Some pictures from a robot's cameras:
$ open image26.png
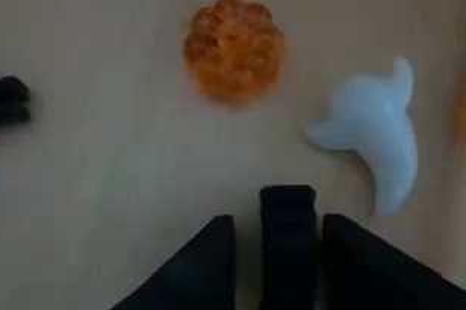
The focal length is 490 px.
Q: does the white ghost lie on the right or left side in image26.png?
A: right
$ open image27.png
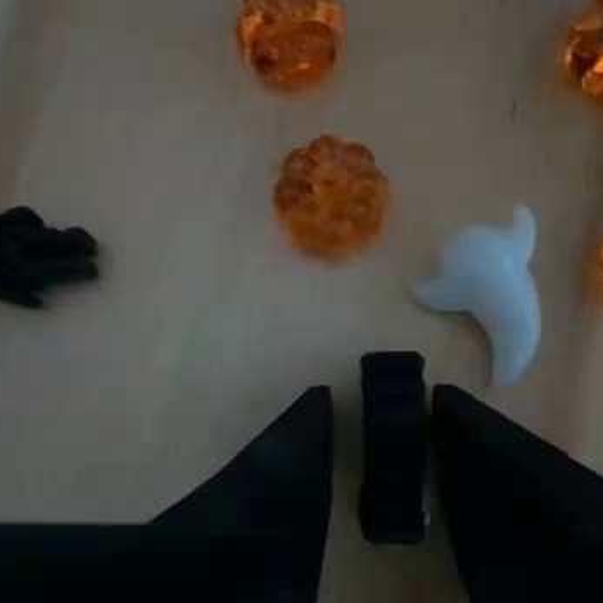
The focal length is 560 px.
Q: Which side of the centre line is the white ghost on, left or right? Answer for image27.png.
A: right
